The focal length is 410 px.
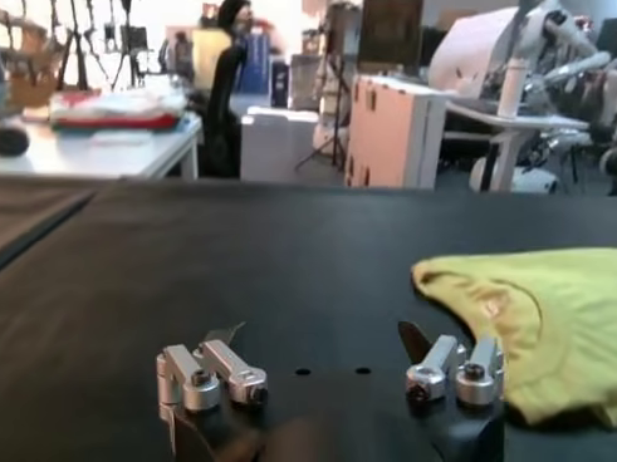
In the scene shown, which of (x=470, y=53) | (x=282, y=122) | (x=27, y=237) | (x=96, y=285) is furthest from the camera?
(x=282, y=122)

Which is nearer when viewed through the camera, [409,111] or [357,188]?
[357,188]

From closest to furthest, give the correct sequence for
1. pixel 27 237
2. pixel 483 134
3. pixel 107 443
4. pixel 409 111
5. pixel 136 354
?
pixel 107 443, pixel 136 354, pixel 27 237, pixel 409 111, pixel 483 134

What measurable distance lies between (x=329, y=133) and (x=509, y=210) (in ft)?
11.496

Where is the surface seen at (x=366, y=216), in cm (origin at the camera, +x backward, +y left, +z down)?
(-57.4, -8.0, -2.0)

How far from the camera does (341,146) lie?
3730 mm

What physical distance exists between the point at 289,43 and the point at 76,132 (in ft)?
23.785

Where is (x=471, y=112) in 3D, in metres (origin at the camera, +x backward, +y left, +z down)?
(-1.570, -0.623, -0.452)

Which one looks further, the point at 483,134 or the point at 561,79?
the point at 483,134

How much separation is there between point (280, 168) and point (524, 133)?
7.379 feet

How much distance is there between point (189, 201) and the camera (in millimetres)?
590

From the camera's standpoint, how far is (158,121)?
962 millimetres

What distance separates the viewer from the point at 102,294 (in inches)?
14.96

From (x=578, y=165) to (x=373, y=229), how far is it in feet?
13.827

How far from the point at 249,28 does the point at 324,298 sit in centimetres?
811.6

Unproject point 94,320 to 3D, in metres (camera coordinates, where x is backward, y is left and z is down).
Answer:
(-0.345, 0.179, 0.075)

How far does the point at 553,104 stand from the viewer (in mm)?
2735

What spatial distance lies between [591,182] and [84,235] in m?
4.110

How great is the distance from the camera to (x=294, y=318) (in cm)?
36.4

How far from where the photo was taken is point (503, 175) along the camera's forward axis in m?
1.612

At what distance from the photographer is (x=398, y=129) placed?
1.346 meters

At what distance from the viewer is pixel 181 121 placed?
1.022m

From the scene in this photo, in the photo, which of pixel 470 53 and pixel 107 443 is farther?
pixel 470 53
